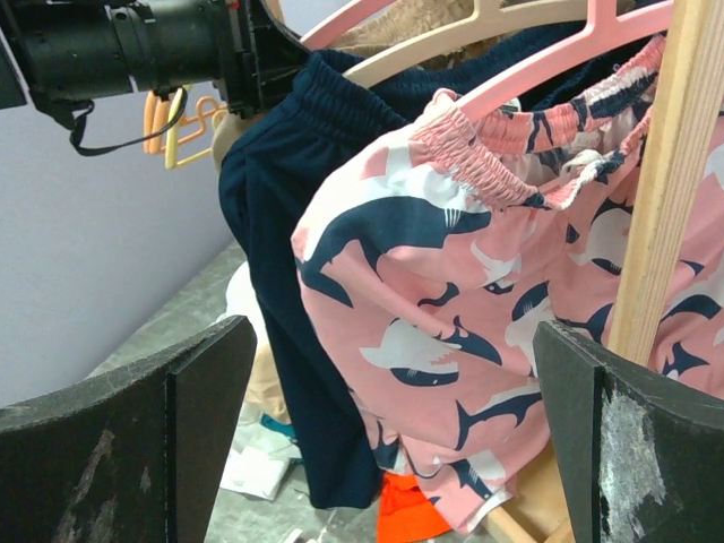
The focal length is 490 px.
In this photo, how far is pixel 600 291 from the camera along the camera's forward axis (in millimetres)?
424

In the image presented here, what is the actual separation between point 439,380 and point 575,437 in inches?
11.46

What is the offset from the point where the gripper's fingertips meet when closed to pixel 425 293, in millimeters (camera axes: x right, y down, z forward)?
(31, -4, 157)

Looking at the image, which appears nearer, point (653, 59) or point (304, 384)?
point (653, 59)

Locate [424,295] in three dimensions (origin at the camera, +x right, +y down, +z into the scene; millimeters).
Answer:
(40, 15, 309)

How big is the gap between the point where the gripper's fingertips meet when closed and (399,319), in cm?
19.7

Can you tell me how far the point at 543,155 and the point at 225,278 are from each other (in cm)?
74.4

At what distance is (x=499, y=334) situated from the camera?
0.363m

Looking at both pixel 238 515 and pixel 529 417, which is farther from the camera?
pixel 238 515

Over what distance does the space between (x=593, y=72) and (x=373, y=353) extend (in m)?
0.258

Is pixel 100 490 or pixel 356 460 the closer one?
pixel 100 490

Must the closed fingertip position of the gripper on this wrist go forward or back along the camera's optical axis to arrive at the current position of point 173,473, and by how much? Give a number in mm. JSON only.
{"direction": "back", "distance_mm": 44}

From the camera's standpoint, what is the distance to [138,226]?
0.900 meters

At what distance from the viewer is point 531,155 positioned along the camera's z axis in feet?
1.080

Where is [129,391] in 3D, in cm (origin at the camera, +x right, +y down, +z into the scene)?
(-4.1, 2.2, 9.2)

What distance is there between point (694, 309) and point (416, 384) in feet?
1.038

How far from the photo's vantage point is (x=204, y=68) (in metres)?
0.345

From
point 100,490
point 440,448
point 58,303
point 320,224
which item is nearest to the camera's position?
point 100,490

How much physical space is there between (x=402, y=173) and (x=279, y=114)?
0.108 metres

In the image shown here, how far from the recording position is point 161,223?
936 mm

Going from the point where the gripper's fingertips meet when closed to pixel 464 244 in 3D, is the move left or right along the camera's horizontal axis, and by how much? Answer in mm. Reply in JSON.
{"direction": "right", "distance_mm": 51}

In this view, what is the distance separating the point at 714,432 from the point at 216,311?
35.12 inches

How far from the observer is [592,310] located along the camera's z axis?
42.3cm

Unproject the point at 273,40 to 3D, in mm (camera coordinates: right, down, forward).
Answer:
(-62, -164, 355)

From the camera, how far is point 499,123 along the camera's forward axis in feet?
0.981

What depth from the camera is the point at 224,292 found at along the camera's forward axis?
0.931 metres

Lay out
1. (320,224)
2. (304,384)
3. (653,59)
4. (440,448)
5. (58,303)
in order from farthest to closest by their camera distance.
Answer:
1. (58,303)
2. (304,384)
3. (440,448)
4. (653,59)
5. (320,224)
